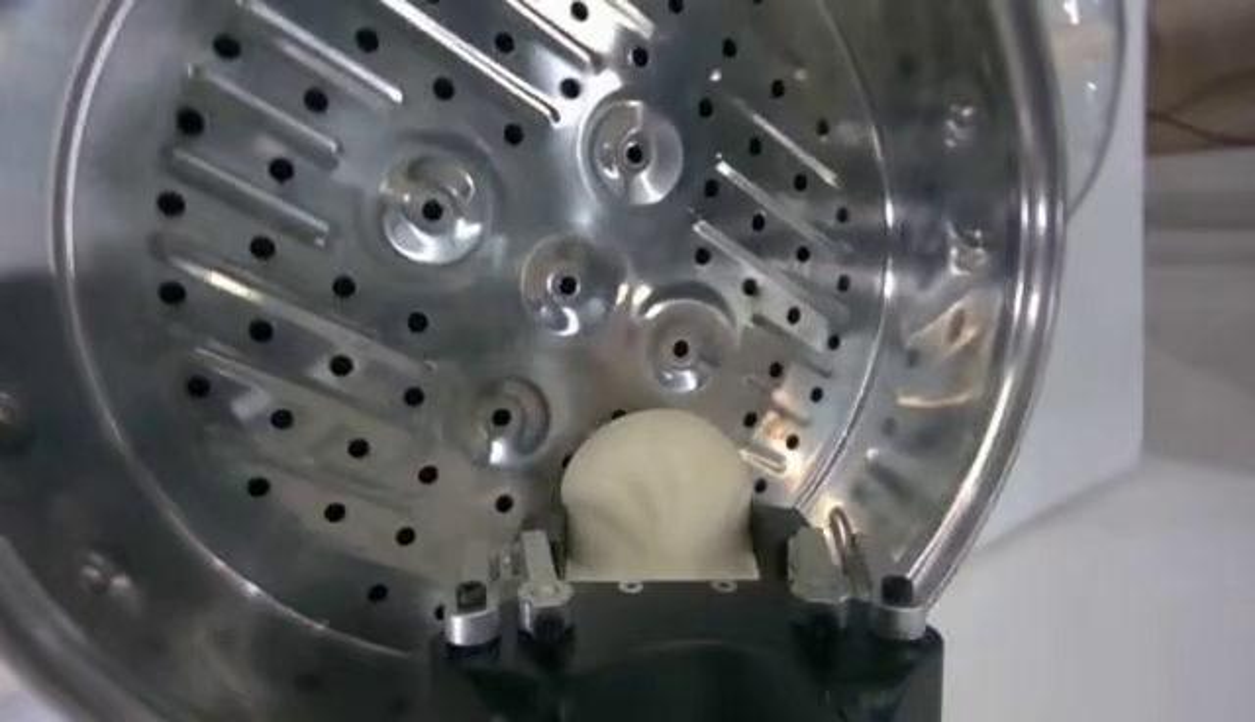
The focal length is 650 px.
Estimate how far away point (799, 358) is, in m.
0.26
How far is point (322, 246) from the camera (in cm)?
19.4
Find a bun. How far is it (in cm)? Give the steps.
Location: (657, 501)
Endpoints: (563, 502), (751, 492)
Size in pixels = √((751 - 563)² + (502 - 492)²) = 188 px
Actual size ≈ 6.6 cm
Depth = focal length × actual size / size in pixels = 650 × 6.6 / 188 = 22.8 cm
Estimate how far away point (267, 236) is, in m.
0.19
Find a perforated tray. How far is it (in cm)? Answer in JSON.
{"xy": [491, 275], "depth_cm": 21.4}
